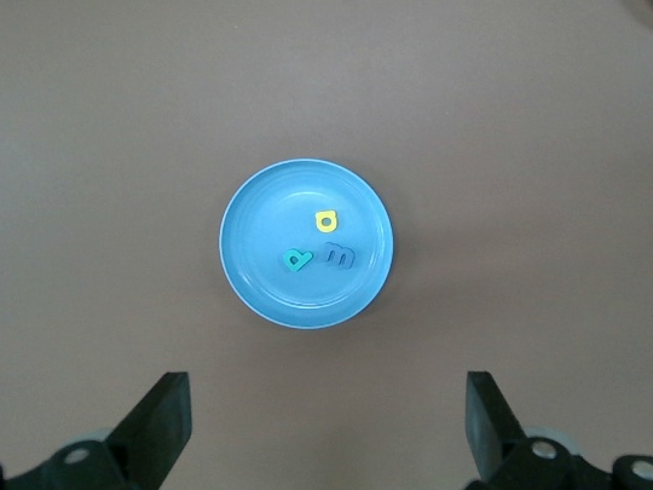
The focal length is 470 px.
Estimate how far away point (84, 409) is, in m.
0.58
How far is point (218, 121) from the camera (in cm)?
54.0
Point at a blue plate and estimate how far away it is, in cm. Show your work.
Pixel: (305, 265)
Opposite edges: (220, 243), (392, 243)
Span in the image = 392 − 220 = 172 px
Real span ≈ 19.6 cm
Distance from the camera = focal length × real span / span in the image = 470 × 19.6 / 172 = 53.6 cm
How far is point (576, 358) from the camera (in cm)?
57.7
